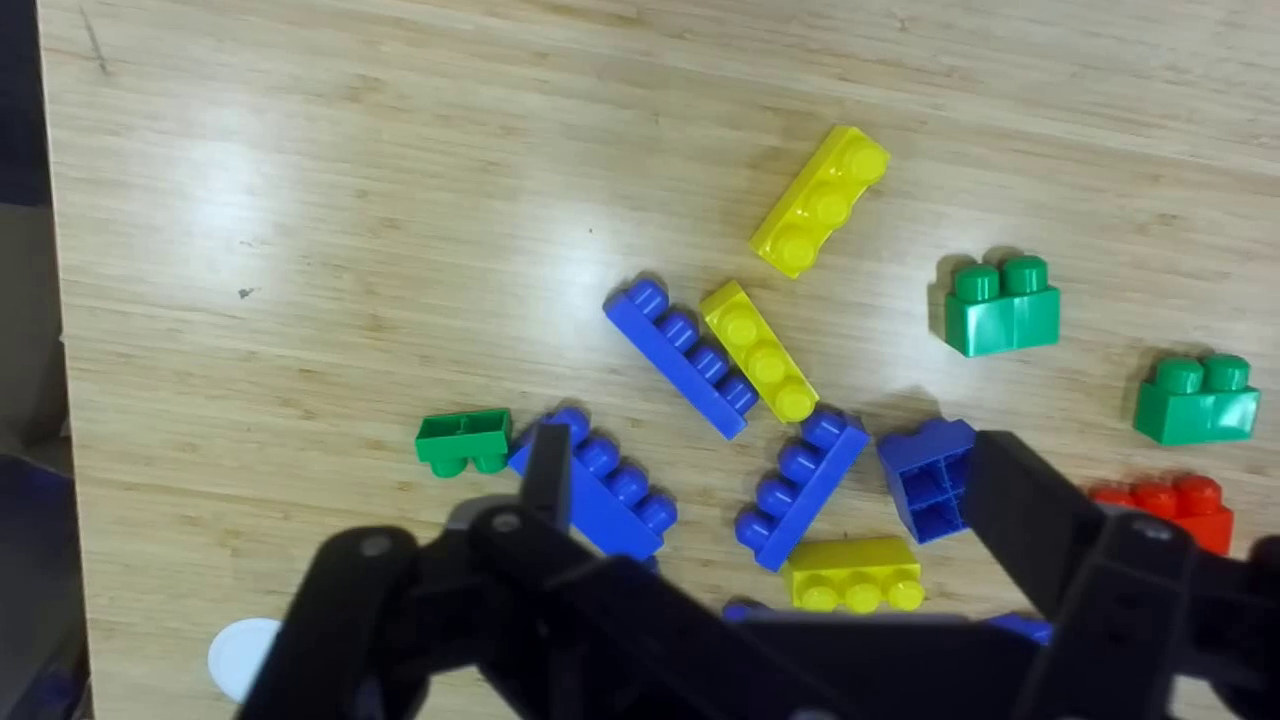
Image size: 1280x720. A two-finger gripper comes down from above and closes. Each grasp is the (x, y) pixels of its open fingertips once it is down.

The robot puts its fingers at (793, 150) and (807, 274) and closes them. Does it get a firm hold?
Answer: Yes

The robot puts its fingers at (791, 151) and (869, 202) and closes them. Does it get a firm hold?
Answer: Yes

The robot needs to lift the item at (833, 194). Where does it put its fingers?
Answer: [[798, 136], [839, 245]]

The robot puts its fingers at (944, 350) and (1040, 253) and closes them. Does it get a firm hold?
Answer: Yes

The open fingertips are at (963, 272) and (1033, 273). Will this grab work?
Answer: No

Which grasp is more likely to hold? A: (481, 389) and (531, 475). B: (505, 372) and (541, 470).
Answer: A

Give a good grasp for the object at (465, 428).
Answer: [[451, 391], [497, 486]]

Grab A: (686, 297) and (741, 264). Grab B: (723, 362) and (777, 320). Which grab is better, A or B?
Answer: B

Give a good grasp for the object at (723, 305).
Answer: [[726, 375], [791, 331]]

